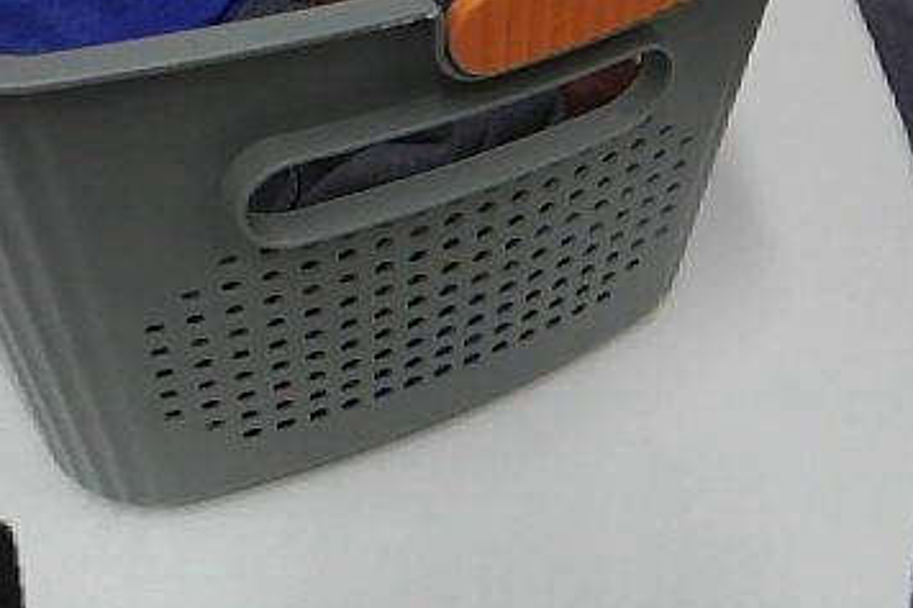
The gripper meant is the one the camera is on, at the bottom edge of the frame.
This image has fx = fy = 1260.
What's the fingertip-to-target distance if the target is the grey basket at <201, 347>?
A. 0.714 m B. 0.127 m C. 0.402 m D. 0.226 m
D
